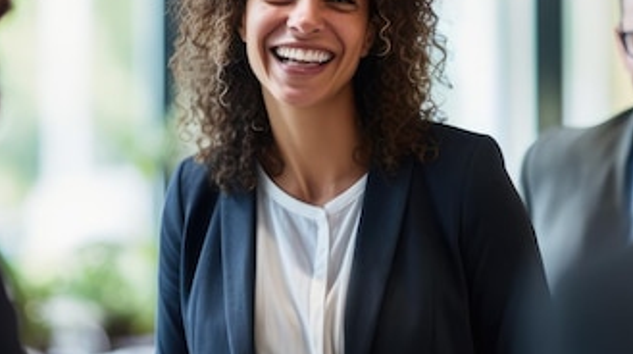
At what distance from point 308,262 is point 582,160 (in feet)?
3.76

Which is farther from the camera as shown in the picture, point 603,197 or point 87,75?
point 87,75

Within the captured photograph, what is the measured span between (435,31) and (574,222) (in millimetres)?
817

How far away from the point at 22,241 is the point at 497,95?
2.00 meters

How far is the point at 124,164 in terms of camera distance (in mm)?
6323

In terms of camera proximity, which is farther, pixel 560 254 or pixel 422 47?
pixel 560 254

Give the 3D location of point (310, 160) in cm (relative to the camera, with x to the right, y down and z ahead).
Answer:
(-1, -3, 240)

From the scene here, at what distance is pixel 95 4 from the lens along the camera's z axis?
252 inches

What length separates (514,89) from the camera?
6318mm

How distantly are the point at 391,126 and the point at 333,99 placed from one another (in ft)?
0.33

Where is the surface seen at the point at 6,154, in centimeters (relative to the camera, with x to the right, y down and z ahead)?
(-128, -9, 638)

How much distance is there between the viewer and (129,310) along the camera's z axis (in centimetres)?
580

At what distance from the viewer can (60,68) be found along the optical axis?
21.1 feet

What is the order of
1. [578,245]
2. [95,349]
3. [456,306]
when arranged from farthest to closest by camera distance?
[95,349]
[578,245]
[456,306]

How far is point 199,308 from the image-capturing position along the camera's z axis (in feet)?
7.70

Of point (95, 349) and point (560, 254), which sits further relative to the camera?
point (95, 349)

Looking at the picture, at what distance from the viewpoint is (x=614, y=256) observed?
0.95 m

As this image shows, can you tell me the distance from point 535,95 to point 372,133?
3.99 metres

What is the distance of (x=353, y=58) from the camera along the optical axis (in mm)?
2373

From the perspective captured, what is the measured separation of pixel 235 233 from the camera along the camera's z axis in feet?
7.75

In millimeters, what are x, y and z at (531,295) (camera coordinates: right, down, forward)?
(311, 171, 2247)

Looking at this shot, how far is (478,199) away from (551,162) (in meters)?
1.15

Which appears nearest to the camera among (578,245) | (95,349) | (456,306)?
(456,306)
